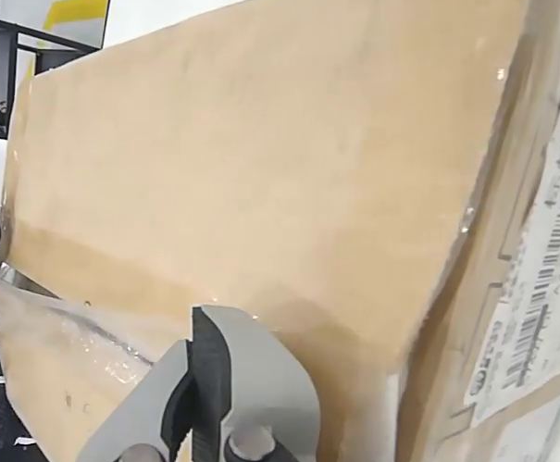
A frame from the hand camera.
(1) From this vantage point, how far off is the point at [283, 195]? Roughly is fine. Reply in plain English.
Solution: Its depth is about 12 centimeters.
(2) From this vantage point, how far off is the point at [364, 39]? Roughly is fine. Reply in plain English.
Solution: Its depth is about 12 centimeters.
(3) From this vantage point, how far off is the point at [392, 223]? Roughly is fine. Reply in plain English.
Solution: Its depth is about 10 centimeters.
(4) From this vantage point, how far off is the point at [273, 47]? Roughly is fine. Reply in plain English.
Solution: Its depth is about 13 centimeters.
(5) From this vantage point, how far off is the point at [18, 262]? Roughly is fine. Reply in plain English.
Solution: Its depth is about 26 centimeters.
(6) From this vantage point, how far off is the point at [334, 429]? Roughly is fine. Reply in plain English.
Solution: Its depth is about 10 centimeters.
